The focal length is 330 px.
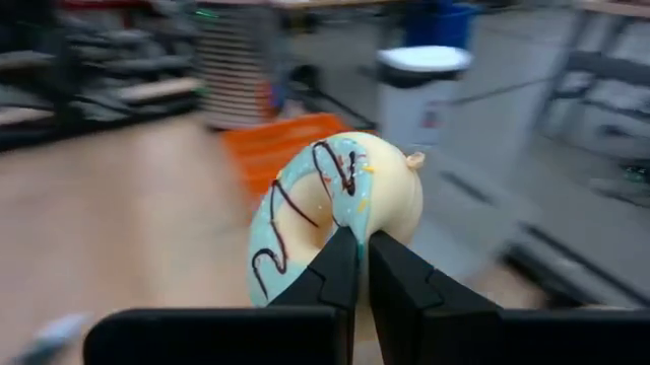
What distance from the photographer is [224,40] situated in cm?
46.0

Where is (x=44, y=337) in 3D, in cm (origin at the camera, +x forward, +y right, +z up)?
(25.0, -21.6, -11.7)

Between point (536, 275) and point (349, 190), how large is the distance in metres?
0.29

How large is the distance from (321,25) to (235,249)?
4502 mm

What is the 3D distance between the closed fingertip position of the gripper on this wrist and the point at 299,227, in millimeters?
26

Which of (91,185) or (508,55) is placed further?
(508,55)

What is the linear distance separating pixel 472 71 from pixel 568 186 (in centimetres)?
166.6

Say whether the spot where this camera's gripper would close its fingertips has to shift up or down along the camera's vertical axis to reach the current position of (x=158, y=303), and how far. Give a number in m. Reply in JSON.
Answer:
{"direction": "down", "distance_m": 0.088}

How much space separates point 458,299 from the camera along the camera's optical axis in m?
0.06

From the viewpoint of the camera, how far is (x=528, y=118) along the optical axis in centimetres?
252.6

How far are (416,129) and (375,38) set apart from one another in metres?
2.86

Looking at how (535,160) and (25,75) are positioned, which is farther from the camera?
(535,160)

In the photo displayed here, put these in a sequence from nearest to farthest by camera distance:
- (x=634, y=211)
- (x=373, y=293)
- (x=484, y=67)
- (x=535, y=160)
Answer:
1. (x=373, y=293)
2. (x=634, y=211)
3. (x=535, y=160)
4. (x=484, y=67)

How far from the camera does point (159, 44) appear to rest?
196.3cm

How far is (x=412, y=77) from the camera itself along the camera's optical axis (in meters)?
1.59

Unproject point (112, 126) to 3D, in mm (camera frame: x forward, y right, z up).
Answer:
(546, -358, 98)

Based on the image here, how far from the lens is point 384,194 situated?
0.10m

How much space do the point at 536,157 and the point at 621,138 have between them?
0.76 meters

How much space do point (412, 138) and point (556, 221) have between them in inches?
32.37

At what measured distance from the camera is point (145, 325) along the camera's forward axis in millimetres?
35

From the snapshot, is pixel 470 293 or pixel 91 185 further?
pixel 91 185

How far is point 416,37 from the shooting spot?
2763mm

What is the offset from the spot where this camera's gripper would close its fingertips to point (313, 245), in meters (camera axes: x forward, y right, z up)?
(0.013, -0.015, -0.004)

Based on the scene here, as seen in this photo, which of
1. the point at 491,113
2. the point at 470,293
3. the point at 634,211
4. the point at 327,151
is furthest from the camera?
the point at 491,113

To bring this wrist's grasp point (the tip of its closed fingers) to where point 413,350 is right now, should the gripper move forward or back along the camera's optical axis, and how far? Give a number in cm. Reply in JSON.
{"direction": "back", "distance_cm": 4.7}

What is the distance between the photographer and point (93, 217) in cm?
37.8

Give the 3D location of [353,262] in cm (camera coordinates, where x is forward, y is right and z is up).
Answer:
(7.9, 0.7, -1.9)
